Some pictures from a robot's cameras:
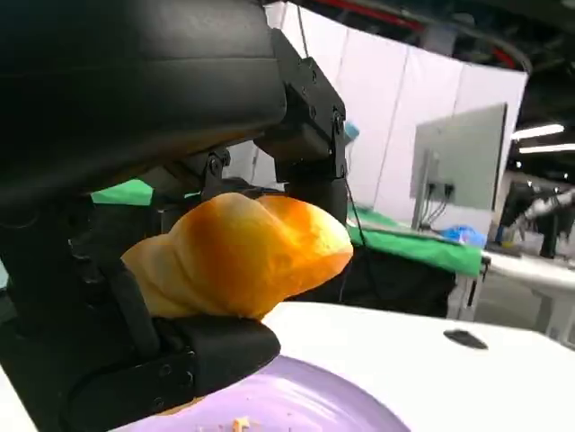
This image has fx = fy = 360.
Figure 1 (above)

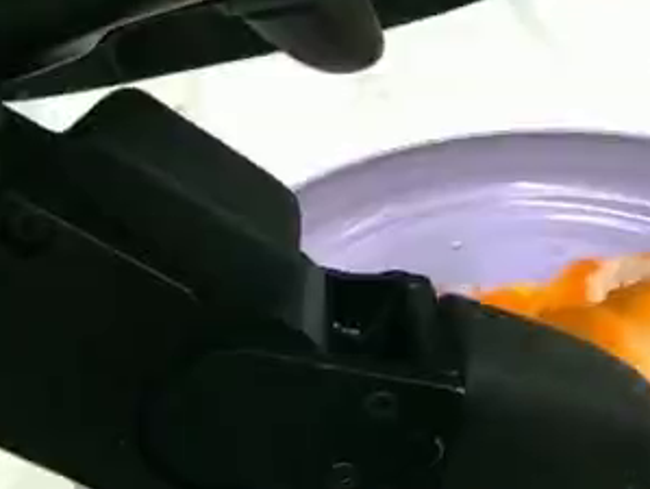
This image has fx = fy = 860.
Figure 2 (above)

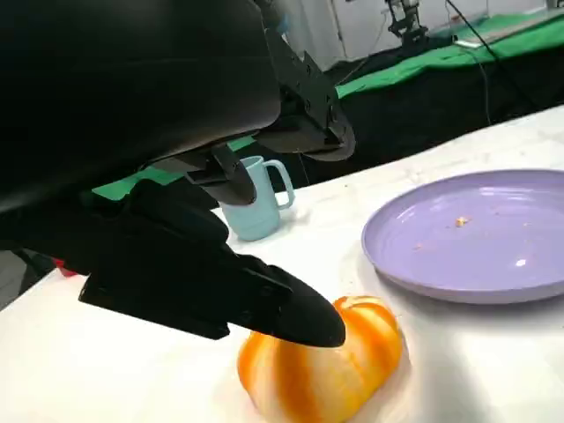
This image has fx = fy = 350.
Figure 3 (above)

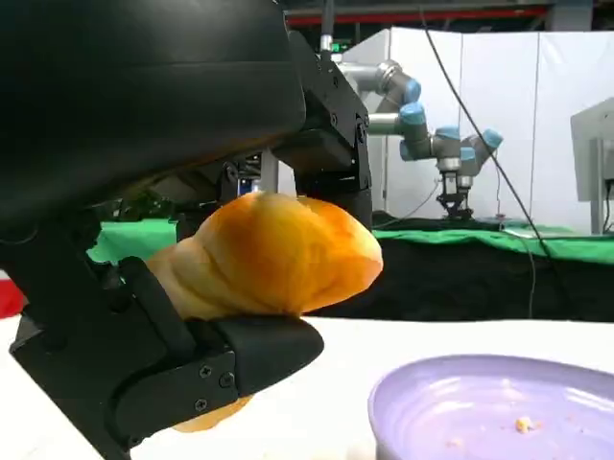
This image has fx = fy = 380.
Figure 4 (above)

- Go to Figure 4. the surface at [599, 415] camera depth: 0.23 m
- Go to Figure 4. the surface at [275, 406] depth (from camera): 0.26 m
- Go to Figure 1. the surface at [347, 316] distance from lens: 0.50 m
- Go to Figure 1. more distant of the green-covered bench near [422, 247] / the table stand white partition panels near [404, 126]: the table stand white partition panels
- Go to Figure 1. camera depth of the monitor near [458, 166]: 1.33 m
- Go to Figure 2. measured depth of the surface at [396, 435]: 0.10 m
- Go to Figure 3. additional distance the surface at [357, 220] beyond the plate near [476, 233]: 0.11 m
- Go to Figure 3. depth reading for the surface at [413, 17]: 1.13 m
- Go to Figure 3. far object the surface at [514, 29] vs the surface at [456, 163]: the surface at [514, 29]
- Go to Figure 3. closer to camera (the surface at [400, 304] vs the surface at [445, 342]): the surface at [445, 342]
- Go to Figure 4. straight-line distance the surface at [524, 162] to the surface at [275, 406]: 2.10 m
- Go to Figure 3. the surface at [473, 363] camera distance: 0.20 m
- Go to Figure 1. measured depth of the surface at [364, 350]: 0.40 m
